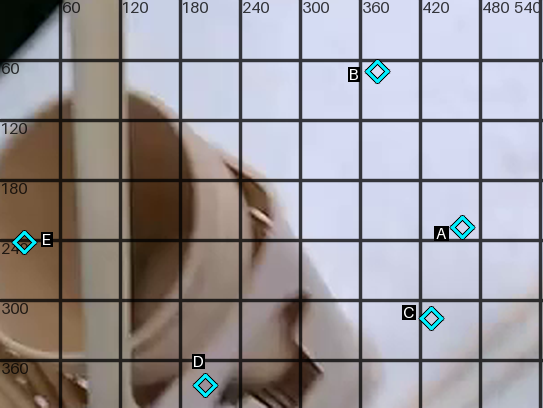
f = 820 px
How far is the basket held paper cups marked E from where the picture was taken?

237 millimetres, roughly.

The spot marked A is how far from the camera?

I'd estimate 361 millimetres.

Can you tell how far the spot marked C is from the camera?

I'd say 350 millimetres.

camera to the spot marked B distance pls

Roughly 399 millimetres from the viewpoint.

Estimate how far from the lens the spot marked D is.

It's roughly 233 millimetres from the lens.

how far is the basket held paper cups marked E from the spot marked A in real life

They're about 196 millimetres apart.

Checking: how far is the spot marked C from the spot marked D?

Roughly 145 millimetres in a straight line.

